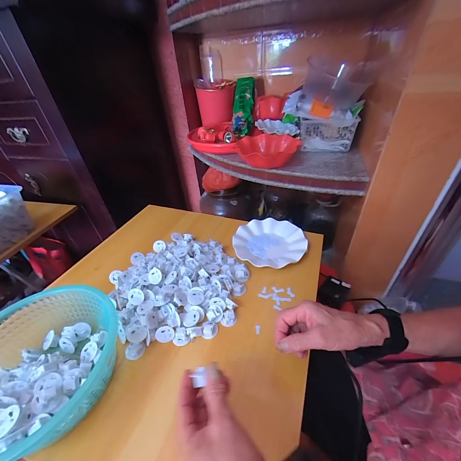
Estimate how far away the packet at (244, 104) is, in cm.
101.1
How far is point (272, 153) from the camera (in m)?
0.783
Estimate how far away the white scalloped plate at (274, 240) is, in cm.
59.2
